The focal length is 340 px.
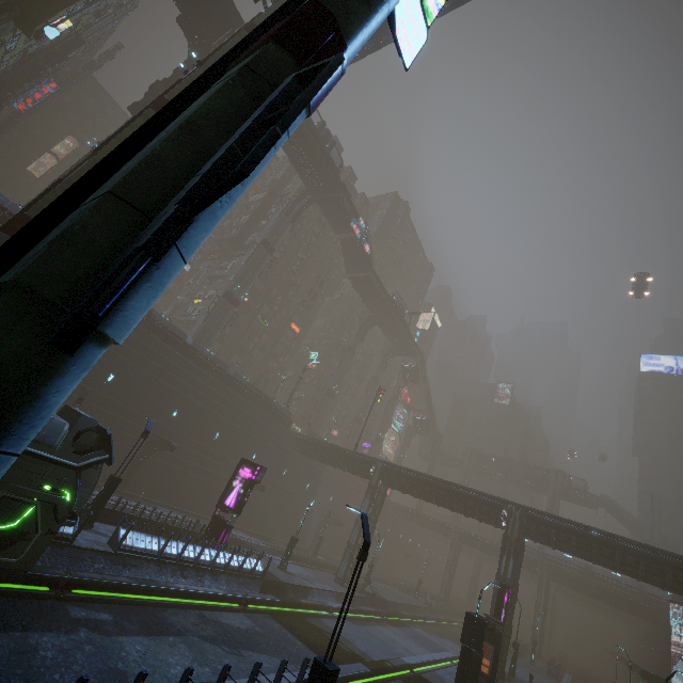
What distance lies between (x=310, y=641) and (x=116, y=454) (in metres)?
20.7

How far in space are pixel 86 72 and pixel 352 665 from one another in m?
89.1

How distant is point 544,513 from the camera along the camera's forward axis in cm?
2786

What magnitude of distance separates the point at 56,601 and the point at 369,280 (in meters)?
48.8

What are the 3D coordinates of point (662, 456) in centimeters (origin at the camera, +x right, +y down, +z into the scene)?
(6838, 2446, 7281)

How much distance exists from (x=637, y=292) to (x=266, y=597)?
56.5m

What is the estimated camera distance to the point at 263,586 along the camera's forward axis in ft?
73.4

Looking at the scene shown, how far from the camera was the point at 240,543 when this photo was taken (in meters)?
30.0

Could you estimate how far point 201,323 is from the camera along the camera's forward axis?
44094 millimetres

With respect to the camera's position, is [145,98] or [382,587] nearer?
[145,98]

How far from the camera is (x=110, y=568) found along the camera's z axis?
49.4 feet

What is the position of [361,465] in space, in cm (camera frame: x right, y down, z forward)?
(221, 1393, 3825)

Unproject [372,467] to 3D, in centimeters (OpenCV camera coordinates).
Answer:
(349, 1403, 3788)

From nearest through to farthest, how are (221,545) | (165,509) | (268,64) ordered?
(268,64) < (221,545) < (165,509)

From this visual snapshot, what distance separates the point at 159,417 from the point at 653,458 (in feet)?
313

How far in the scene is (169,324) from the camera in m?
31.8

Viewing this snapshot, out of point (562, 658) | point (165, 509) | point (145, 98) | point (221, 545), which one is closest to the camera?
point (221, 545)

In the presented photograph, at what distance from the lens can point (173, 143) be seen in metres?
2.88

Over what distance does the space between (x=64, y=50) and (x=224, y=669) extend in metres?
70.5

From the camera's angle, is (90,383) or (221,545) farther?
(90,383)

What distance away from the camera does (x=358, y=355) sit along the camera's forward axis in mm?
75062

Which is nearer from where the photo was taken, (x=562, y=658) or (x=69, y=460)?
(x=69, y=460)

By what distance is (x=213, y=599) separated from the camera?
17656mm
